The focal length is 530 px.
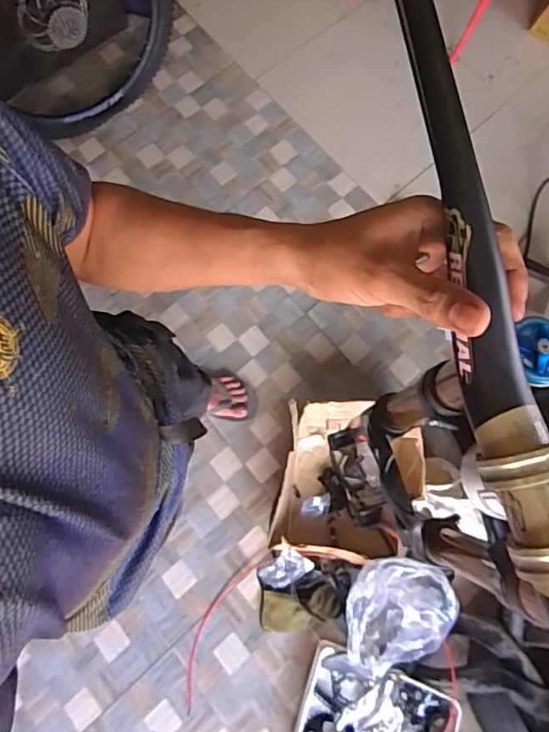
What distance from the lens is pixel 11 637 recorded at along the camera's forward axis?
28.0 centimetres

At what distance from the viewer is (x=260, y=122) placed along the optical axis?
1588mm

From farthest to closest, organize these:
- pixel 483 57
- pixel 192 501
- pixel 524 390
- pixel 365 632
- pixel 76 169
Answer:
pixel 483 57, pixel 192 501, pixel 365 632, pixel 76 169, pixel 524 390

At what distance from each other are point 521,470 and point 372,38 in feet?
5.93

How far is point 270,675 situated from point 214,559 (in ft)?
0.92

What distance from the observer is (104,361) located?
382 mm

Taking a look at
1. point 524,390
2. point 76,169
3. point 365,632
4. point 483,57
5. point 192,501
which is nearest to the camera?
point 524,390

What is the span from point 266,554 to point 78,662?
1.659 ft

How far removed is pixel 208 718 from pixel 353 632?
1.387 ft

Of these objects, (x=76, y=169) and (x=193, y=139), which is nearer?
(x=76, y=169)

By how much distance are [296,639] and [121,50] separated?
176.4 cm

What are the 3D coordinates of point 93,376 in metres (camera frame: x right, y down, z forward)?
(-0.122, 0.004, 0.353)

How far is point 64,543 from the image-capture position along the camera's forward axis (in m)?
0.35

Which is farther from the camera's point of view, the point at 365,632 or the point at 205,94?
the point at 205,94

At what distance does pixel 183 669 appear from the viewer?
1.39 metres

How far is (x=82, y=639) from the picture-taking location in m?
1.39

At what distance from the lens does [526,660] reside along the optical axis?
1.35 metres

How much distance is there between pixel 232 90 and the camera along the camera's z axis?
1594 mm

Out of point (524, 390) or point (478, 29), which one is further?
point (478, 29)

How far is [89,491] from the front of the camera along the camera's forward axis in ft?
1.20

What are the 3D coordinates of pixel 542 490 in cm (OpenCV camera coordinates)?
(12.8, 5.5, 27.9)

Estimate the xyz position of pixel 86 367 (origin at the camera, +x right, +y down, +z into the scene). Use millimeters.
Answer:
(-121, -2, 336)

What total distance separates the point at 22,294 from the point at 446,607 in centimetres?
113.3
